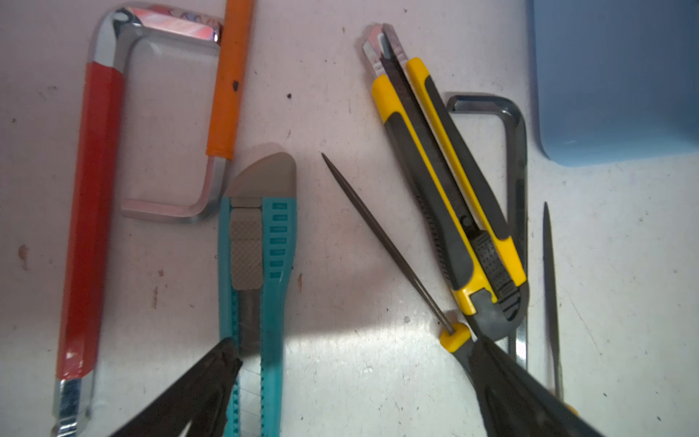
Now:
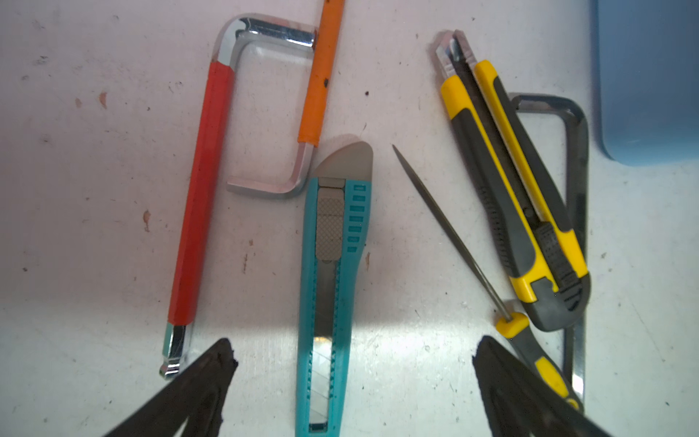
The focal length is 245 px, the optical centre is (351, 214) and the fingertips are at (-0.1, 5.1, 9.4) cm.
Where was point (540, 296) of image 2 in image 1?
[480, 307]
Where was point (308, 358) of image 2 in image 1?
[232, 398]
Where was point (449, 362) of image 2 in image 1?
[393, 381]
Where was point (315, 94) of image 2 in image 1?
[222, 98]
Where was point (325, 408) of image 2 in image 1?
out of view
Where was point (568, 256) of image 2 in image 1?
[506, 265]
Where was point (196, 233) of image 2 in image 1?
[84, 269]
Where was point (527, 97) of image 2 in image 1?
[464, 97]
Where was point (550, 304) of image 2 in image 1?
[490, 315]
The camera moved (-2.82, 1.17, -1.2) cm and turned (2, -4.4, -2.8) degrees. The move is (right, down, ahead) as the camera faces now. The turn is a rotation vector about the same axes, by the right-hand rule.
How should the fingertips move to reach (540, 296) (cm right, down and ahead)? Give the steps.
Match in image 1: (480, 307)
Lens distortion: small
With the camera's turn undone = (480, 307) rotated by (-2, 4.4, 2.8) degrees = (502, 328)
Disparity in x = 502 − 540 = -38 px
Pixels from centre = 502 − 351 = 151 px
Depth = (focal length × move right − pixels from centre × move ahead) ÷ disparity = (245 × (-2.82) − 151 × (-1.2)) ÷ (-38) = (-690.9 − (-181.2)) ÷ (-38) = -509.7 ÷ (-38) = 13.4 cm
Right of the camera ≈ 10.4 cm
Down from the camera ≈ 4.2 cm
Offset = (right, down, depth) − fingertips = (10.4, 4.2, 13.4) − (-0.1, 5.1, 9.4) = (10.5, -0.9, 4.0) cm
Would the fingertips close on that exact spot? no
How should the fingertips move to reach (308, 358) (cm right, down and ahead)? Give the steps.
Match in image 1: (232, 398)
Lens distortion: small
With the camera's turn undone = (232, 398) rotated by (-2, 4.4, 2.8) degrees = (243, 399)
Disparity in x = 243 − 308 = -65 px
Pixels from centre = 243 − 351 = -108 px
Depth = (focal length × move right − pixels from centre × move ahead) ÷ disparity = (245 × (-2.82) − (-108) × (-1.2)) ÷ (-65) = (-690.9 − 129.6) ÷ (-65) = -820.5 ÷ (-65) = 12.6 cm
Right of the camera ≈ -2.2 cm
Down from the camera ≈ 6.9 cm
Offset = (right, down, depth) − fingertips = (-2.2, 6.9, 12.6) − (-0.1, 5.1, 9.4) = (-2.1, 1.8, 3.2) cm
Would the fingertips close on that exact spot? no
